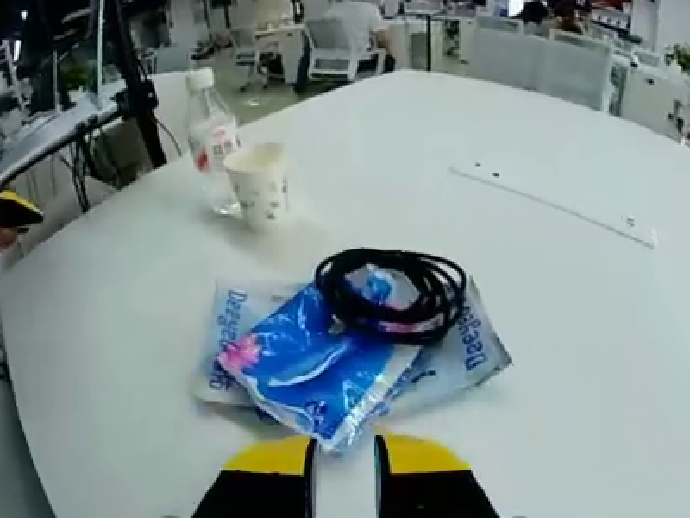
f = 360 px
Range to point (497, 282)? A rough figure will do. 302 millimeters
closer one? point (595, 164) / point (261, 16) point (595, 164)
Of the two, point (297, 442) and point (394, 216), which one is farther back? point (394, 216)
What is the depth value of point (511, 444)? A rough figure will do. 191 millimeters
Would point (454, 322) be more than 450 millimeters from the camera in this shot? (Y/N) N
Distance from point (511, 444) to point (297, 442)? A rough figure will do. 165 millimeters
